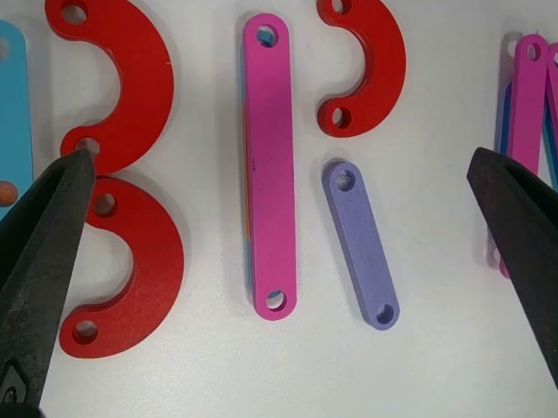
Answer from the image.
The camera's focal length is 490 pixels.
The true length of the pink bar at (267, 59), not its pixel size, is 0.131 m.
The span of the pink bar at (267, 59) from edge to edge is 0.020 m.
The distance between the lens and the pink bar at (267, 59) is 0.204 m.
